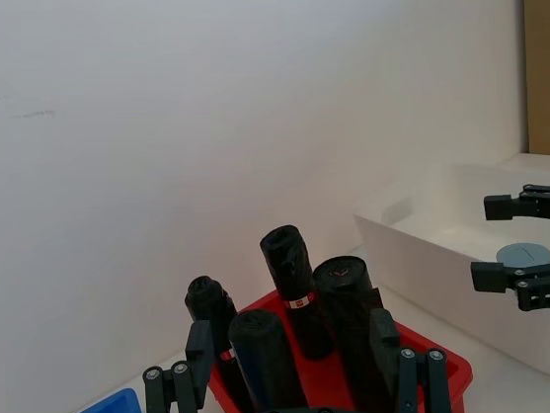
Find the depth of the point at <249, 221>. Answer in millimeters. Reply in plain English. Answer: From the lens, the point at <249, 221> is about 563 millimeters away.
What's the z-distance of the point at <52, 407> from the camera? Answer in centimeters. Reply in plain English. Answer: Along the camera's viewing axis, the point at <52, 407> is 48.3 centimeters out.
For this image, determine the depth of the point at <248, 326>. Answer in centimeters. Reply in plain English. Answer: The z-distance from the camera to the point at <248, 326> is 28.5 centimeters.
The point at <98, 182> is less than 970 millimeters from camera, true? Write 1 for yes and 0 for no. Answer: 1
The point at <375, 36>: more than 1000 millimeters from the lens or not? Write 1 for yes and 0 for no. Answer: 0
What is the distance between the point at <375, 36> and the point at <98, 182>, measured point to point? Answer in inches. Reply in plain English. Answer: The 3D distance between the point at <375, 36> and the point at <98, 182> comes to 18.2 inches.
